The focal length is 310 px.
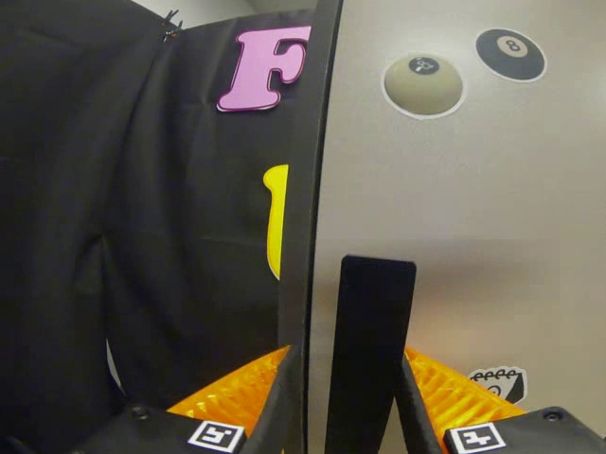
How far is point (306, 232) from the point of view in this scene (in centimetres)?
14.7

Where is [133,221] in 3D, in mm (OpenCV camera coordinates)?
(-429, -13, 676)

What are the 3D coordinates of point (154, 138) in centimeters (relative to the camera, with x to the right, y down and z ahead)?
(-37.1, -23.9, 64.8)

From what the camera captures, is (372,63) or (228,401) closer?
(228,401)

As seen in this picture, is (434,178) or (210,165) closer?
(434,178)

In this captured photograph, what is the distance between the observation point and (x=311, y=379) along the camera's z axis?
0.459 ft

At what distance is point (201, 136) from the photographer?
64.7 centimetres

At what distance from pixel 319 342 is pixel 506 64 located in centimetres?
19.7

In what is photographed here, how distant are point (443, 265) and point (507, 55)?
0.139m

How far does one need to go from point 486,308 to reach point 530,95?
0.130 meters

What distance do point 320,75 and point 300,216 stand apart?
0.090 meters

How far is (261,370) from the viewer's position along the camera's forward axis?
113mm

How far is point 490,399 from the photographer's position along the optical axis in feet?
0.238

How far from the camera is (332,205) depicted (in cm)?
14.5

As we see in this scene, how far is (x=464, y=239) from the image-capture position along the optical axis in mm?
125

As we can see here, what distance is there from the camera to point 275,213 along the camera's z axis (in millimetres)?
669

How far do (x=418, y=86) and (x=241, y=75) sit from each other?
0.625 m

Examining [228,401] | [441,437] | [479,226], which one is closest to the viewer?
[441,437]

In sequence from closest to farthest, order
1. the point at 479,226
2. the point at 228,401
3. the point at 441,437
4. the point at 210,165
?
the point at 441,437
the point at 228,401
the point at 479,226
the point at 210,165

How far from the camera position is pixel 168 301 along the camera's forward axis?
69.5 cm

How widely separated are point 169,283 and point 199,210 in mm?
222

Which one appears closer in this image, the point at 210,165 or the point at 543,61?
the point at 543,61

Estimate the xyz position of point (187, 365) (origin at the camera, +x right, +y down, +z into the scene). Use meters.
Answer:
(-0.337, 0.431, 0.715)
